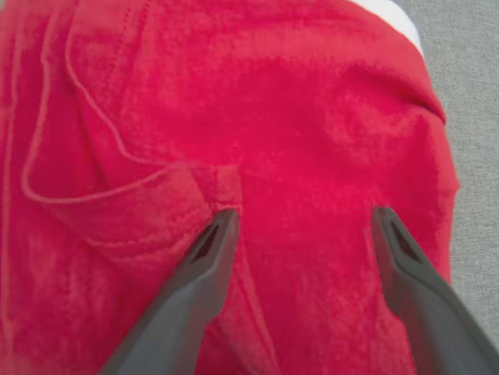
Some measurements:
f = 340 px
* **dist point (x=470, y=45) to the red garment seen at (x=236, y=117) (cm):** 16
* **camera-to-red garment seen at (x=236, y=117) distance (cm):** 13
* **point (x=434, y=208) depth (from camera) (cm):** 12
